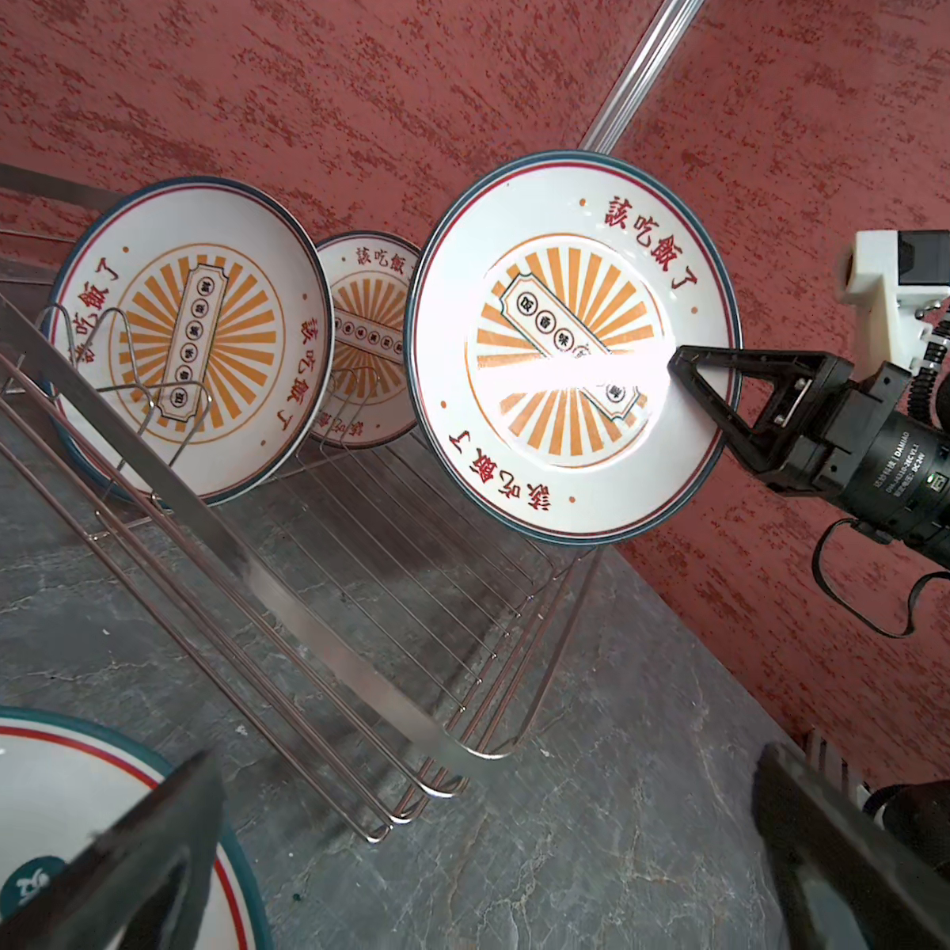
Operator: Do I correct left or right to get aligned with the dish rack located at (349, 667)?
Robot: left
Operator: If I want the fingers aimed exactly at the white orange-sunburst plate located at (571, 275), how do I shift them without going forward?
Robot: right 0.051 m; up 0.045 m
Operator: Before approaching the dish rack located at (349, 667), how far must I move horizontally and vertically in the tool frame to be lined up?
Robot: left 0.048 m; down 0.057 m
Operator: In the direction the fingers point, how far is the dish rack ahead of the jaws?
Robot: around 0.082 m
